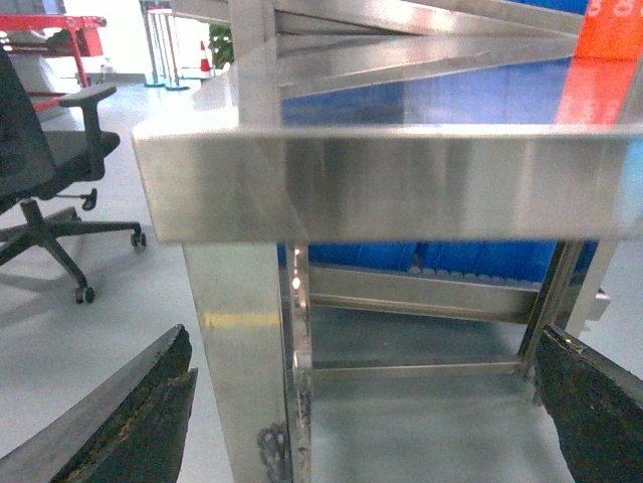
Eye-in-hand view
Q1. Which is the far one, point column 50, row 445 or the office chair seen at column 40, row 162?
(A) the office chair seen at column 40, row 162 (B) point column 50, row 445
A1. (A) the office chair seen at column 40, row 162

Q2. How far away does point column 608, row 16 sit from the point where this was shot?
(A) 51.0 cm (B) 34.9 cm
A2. (B) 34.9 cm

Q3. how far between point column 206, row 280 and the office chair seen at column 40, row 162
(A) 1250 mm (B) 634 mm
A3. (A) 1250 mm

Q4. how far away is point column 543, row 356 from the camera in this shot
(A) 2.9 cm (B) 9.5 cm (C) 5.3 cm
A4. (B) 9.5 cm

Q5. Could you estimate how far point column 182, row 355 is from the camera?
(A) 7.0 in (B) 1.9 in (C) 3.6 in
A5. (C) 3.6 in

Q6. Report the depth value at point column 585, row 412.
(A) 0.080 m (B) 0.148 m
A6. (A) 0.080 m

